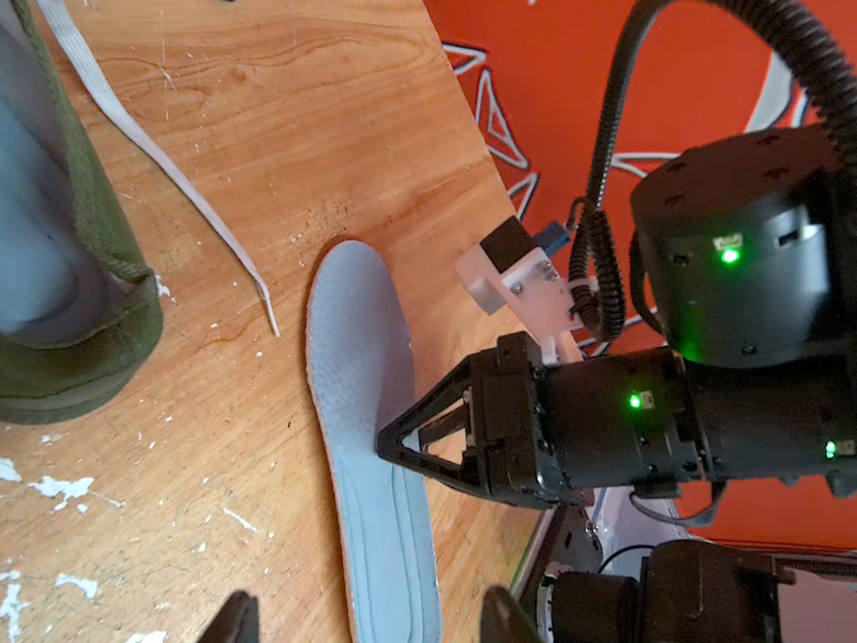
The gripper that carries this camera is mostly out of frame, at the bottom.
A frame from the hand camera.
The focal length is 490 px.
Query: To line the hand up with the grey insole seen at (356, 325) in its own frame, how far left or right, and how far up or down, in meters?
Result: It's 0.007 meters to the left and 0.045 meters down in the gripper's frame.
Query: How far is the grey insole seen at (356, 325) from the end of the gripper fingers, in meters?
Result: I estimate 0.217 meters.
